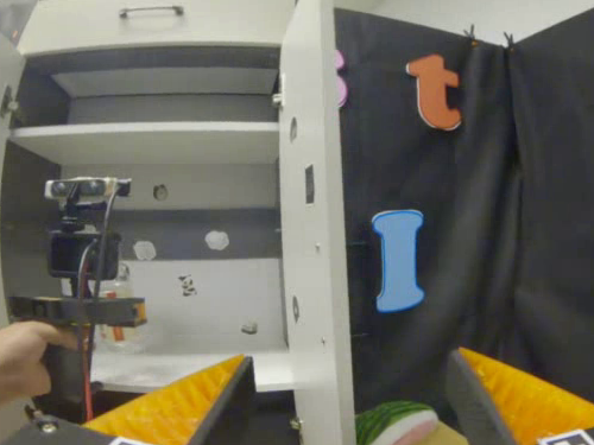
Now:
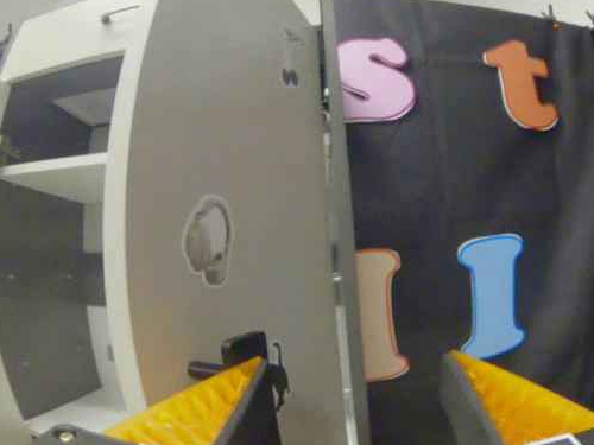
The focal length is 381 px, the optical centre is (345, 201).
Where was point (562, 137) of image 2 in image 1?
[463, 137]
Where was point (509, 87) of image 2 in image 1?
[423, 93]
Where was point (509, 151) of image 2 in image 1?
[416, 144]
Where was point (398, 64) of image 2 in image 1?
[334, 67]
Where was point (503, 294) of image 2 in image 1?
[407, 259]
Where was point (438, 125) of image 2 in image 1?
[362, 120]
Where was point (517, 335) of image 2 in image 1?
[418, 294]
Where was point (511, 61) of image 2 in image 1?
[429, 72]
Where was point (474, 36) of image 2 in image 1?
[401, 48]
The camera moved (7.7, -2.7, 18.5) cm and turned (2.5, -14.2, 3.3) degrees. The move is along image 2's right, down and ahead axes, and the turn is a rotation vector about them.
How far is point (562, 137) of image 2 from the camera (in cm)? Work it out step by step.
Match in image 1: (463, 137)
Lens distortion: too large to triangulate
Estimated depth: about 89.3 cm
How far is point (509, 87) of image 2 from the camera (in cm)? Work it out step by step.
Match in image 1: (423, 93)
Lens distortion: too large to triangulate
Estimated depth: about 89.4 cm
